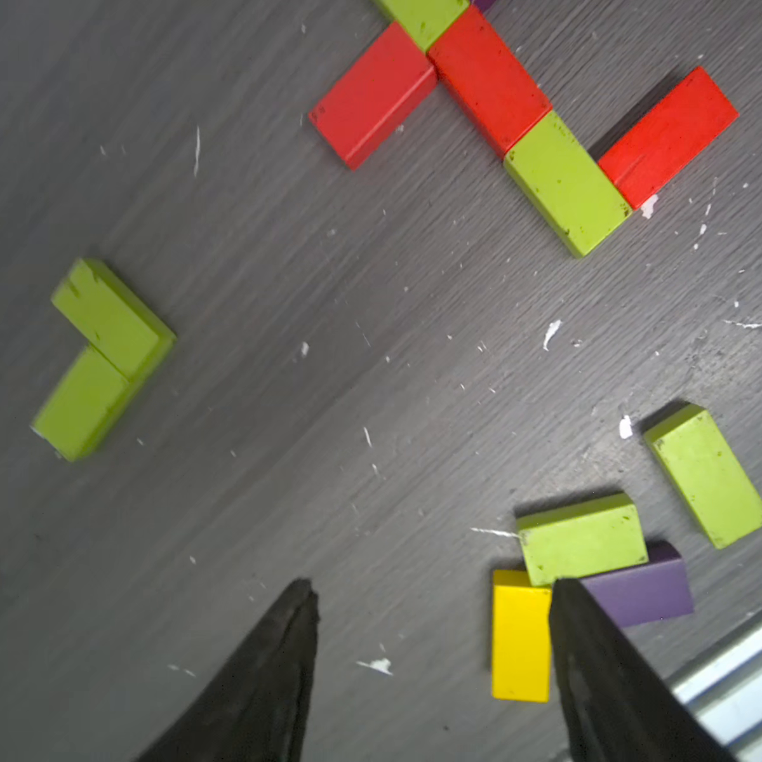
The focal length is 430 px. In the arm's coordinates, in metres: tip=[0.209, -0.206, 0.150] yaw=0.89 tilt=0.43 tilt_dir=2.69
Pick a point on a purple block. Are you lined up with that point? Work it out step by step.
Purple block: pixel (641, 594)
Going straight down, the gripper lands at: (453, 452)
Error right in the image ≈ 0.095 m
Error up in the image ≈ -0.063 m
Image right, in the arm's axes = (cos(yaw), sin(yaw)) = (cos(0.89), sin(0.89)) = (0.629, 0.777)
Image up, in the arm's axes = (-sin(yaw), cos(yaw)) = (-0.777, 0.629)
Move = error right × image right + error up × image up = 0.095 × (0.629, 0.777) + (-0.063) × (-0.777, 0.629) = (0.109, 0.034) m
Goal = tip + move = (0.209, -0.206) + (0.109, 0.034) = (0.318, -0.172) m
Distance to move = √(0.109² + 0.034²) = 0.114 m
Lined up (within 0.02 m)? 0.114 ≥ 0.02, so no
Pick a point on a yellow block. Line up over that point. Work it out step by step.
Yellow block: pixel (522, 601)
Going straight down, the gripper lands at: (453, 452)
Error right in the image ≈ 0.037 m
Error up in the image ≈ -0.071 m
Image right, in the arm's axes = (cos(yaw), sin(yaw)) = (cos(0.89), sin(0.89)) = (0.629, 0.777)
Image up, in the arm's axes = (-sin(yaw), cos(yaw)) = (-0.777, 0.629)
Move = error right × image right + error up × image up = 0.037 × (0.629, 0.777) + (-0.071) × (-0.777, 0.629) = (0.078, -0.016) m
Goal = tip + move = (0.209, -0.206) + (0.078, -0.016) = (0.287, -0.222) m
Distance to move = √(0.078² + (-0.016)²) = 0.080 m
Lined up before moving (within 0.02 m)? 0.080 ≥ 0.02, so no
